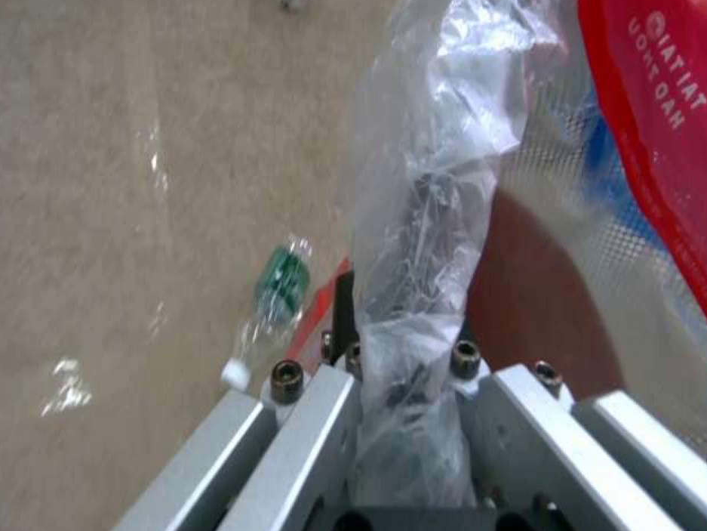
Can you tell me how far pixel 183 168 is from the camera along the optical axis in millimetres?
541

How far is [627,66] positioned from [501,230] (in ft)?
0.39

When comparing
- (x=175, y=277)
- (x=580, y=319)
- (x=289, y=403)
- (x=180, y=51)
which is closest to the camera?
(x=289, y=403)

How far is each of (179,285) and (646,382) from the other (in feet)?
1.57

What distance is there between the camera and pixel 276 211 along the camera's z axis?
569mm

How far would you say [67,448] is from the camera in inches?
15.03

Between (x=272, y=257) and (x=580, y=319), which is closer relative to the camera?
(x=580, y=319)

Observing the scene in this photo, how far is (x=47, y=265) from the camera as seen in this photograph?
0.43 meters

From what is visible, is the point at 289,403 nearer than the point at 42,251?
Yes

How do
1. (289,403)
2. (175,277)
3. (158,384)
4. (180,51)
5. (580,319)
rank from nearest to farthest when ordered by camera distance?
(289,403) < (580,319) < (158,384) < (175,277) < (180,51)

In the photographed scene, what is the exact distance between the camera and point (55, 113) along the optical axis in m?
0.50

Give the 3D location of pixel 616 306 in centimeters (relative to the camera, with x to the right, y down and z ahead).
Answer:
(14.0, 1.6, 19.6)

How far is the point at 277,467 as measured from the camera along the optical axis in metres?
0.07

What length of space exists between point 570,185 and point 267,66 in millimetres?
598

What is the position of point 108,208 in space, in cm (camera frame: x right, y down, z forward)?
(-32.3, -5.6, 48.3)

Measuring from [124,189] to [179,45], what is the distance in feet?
0.77

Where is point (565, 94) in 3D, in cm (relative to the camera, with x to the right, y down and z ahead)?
(9.8, -5.9, 16.9)

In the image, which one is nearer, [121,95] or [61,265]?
[61,265]

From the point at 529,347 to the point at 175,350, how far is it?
0.40m

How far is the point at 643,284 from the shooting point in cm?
18.6

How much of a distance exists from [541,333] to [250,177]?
0.47 m

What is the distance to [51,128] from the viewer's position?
495 mm

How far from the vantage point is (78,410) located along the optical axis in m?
0.40
